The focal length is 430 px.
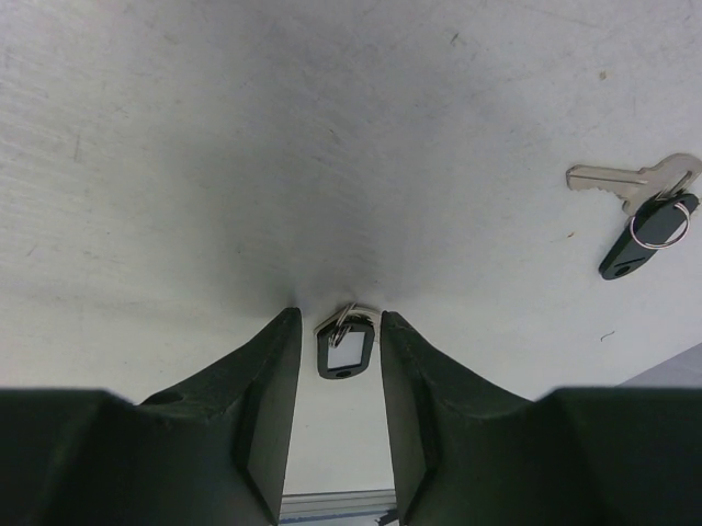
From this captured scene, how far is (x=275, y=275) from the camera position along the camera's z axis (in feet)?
0.441

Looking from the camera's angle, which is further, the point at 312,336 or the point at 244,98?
the point at 312,336

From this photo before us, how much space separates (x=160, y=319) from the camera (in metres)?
0.137

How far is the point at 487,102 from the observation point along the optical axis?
104 mm

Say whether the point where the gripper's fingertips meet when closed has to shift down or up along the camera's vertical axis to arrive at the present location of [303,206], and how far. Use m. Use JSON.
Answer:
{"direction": "up", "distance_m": 0.033}

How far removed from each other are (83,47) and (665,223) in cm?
18.2

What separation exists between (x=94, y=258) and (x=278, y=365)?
58mm

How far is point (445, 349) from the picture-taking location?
20.5cm

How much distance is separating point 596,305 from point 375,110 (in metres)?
0.169

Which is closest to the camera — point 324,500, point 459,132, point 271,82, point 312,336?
point 271,82

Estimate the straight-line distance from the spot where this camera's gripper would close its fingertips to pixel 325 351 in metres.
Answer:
0.028

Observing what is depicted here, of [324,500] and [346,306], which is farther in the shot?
[324,500]

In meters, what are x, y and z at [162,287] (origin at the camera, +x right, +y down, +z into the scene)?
(-0.054, 0.008, 0.126)

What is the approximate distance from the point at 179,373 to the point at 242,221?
83mm

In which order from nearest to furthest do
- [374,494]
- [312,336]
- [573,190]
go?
1. [573,190]
2. [312,336]
3. [374,494]

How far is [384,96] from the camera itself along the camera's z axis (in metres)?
0.096

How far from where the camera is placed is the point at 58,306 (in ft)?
0.399

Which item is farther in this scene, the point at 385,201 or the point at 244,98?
the point at 385,201

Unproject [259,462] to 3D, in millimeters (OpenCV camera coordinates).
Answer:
(-16, 35, 75)

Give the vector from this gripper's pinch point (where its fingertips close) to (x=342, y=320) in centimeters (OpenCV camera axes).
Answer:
(0.1, 0.2, 0.3)

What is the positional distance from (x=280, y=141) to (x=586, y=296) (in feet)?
0.547

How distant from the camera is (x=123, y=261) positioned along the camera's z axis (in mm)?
114

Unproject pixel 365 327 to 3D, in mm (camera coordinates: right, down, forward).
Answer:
(6, 25, 162)

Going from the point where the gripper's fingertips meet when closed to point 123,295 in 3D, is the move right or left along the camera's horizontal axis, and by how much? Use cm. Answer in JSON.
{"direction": "left", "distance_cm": 6.2}

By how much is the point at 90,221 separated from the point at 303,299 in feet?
0.224

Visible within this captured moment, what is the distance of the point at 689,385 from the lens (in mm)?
337

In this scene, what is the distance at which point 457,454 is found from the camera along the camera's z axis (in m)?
0.053
